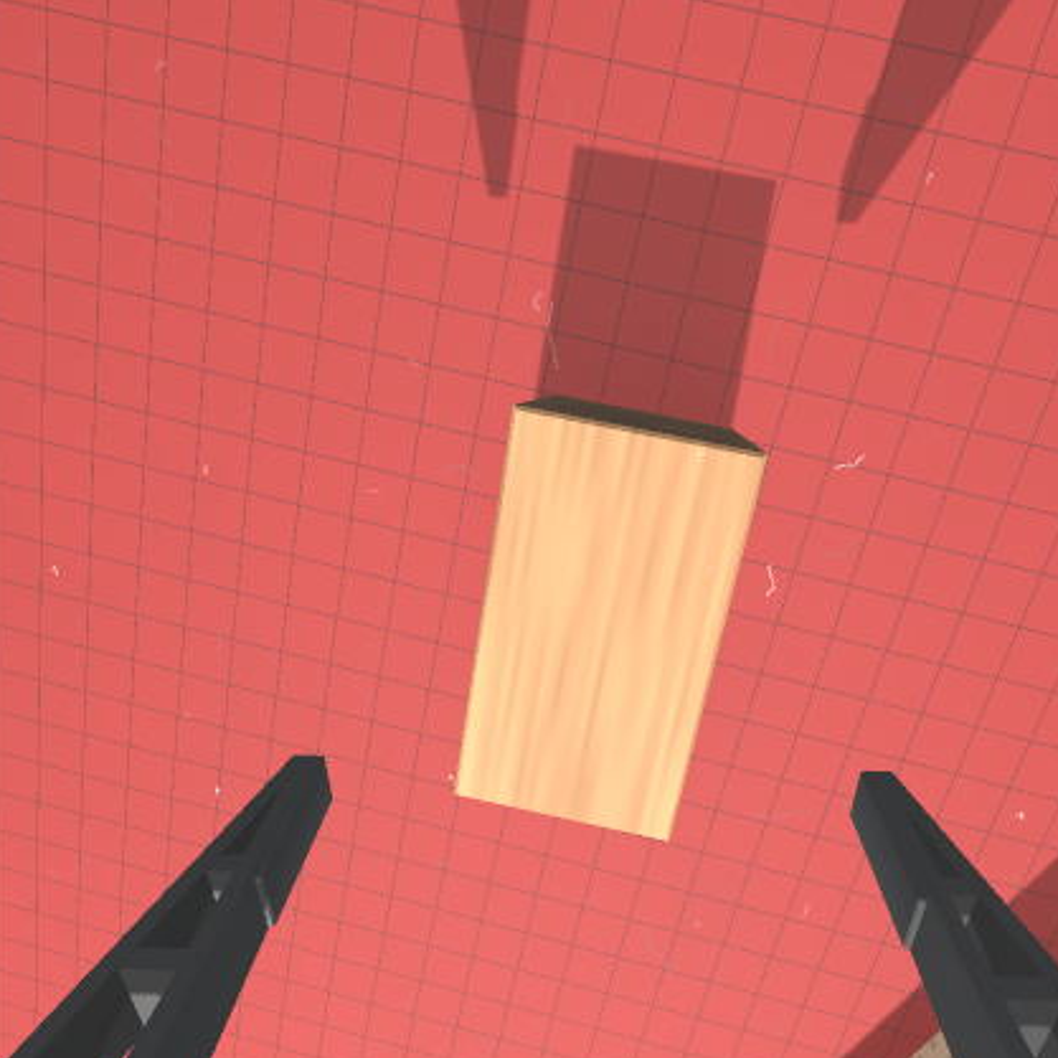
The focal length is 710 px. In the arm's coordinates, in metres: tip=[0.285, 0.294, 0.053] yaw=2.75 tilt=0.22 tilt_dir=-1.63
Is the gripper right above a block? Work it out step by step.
Block: at (605, 610)
Spot straight below the gripper: (608, 665)
Offset right in the image ≈ -0.001 m
Offset up in the image ≈ 0.013 m
Image right, in the arm's axes = (cos(yaw), sin(yaw)) = (cos(2.75), sin(2.75)) = (-0.924, 0.382)
Image up, in the arm's axes = (-sin(yaw), cos(yaw)) = (-0.382, -0.924)
Move = offset right · image right + offset up · image up = -0.001 · (-0.924, 0.382) + 0.013 · (-0.382, -0.924) = (-0.004, -0.012) m
Goal = tip + move = (0.285, 0.294) + (-0.004, -0.012) = (0.281, 0.282) m
Distance to move = √((-0.004)² + (-0.012)²) = 0.013 m
Lined up (within 0.02 m)? 0.013 < 0.02, so yes
